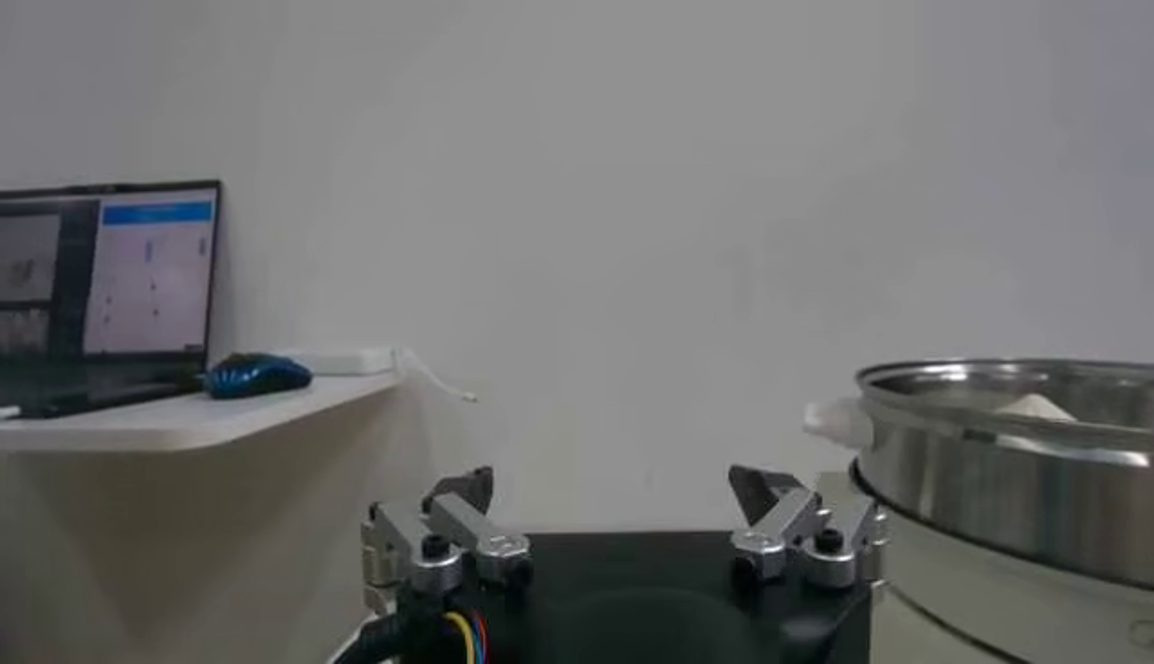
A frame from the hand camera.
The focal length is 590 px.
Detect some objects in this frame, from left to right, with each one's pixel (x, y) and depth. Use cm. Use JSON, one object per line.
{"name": "black laptop", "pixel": [105, 291], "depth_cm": 73.2}
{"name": "blue computer mouse", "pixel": [240, 376], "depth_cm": 51.5}
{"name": "white electric cooker", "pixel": [1017, 495], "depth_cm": 29.2}
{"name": "silver metal steamer pot", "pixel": [1079, 497], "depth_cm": 27.4}

